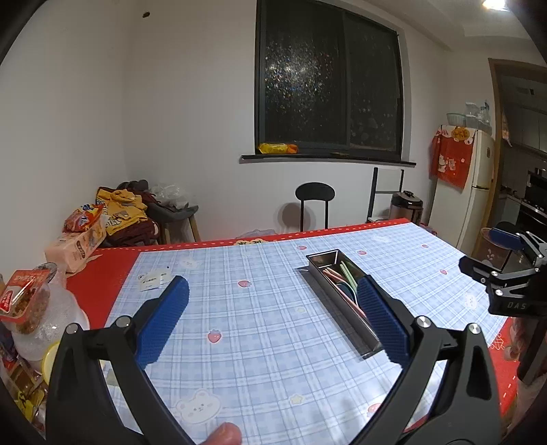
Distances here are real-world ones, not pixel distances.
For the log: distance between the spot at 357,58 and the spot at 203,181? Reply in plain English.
About 1.60 m, straight-line.
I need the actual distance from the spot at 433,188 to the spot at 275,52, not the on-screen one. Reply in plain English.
Just about 2.01 m.
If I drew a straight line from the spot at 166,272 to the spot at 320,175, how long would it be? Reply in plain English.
1.23 m
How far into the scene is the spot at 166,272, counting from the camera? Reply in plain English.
It's about 0.49 m away.
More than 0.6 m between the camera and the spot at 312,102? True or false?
True
